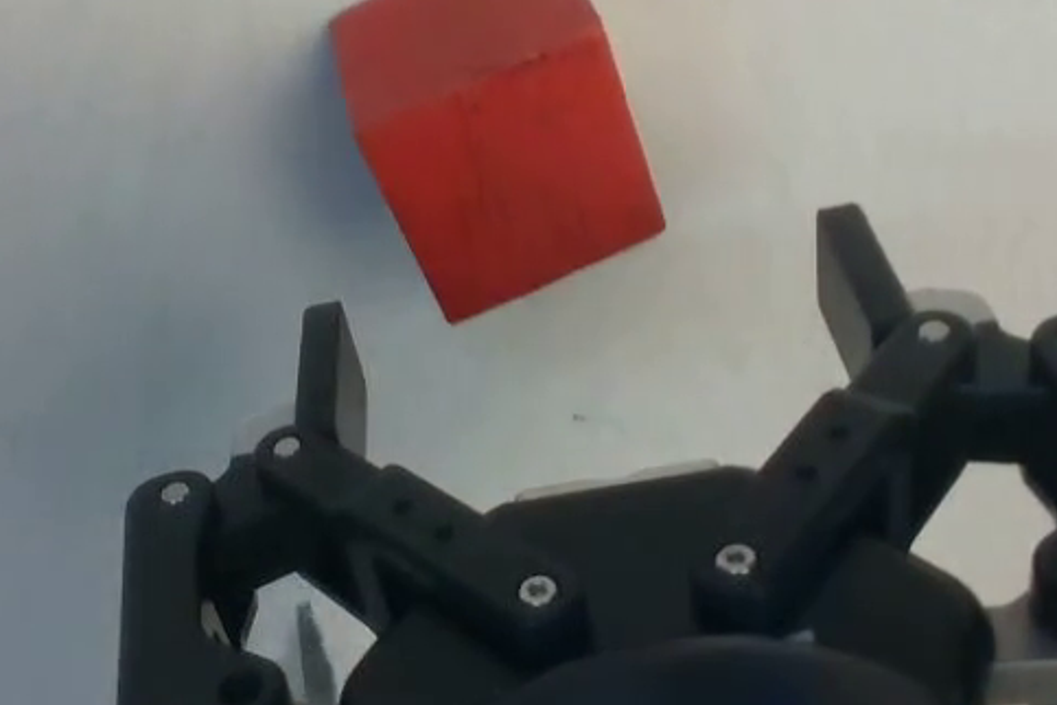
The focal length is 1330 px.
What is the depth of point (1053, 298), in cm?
35.7
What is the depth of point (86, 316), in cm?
32.1
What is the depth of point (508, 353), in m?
0.345
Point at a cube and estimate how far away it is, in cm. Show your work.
Location: (497, 119)
Edge pixels: (374, 177), (615, 67)
Apparent size = √((615 - 374)² + (177 - 67)²) = 265 px
Actual size ≈ 4.8 cm
Distance from the camera = focal length · actual size / apparent size = 1330 · 4.8 / 265 = 24.1 cm
